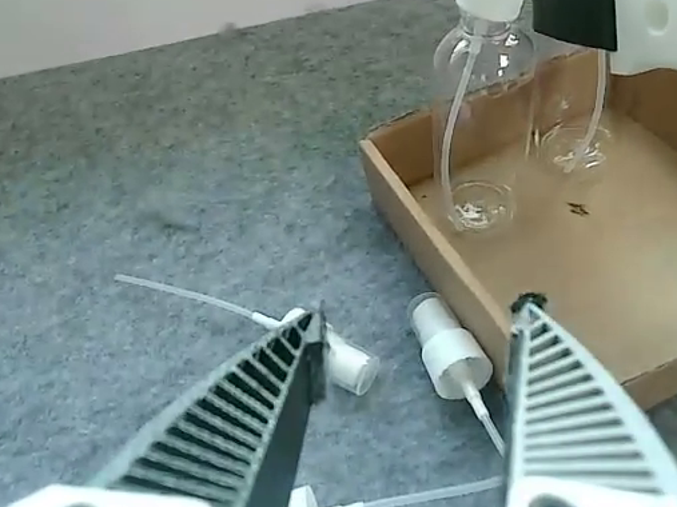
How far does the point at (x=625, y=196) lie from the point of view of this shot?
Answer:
The camera is 0.286 m from the point at (x=625, y=196).
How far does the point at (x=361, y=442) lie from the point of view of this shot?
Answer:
The camera is 0.233 m from the point at (x=361, y=442).
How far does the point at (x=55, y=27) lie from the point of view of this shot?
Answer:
The camera is 0.426 m from the point at (x=55, y=27).
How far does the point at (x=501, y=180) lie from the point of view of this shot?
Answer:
The camera is 0.303 m from the point at (x=501, y=180).
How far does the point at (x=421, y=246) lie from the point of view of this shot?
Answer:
The camera is 0.254 m from the point at (x=421, y=246).
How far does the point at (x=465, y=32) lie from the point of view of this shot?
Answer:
The camera is 0.217 m from the point at (x=465, y=32).
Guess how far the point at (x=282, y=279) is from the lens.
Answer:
Its depth is about 0.287 m.
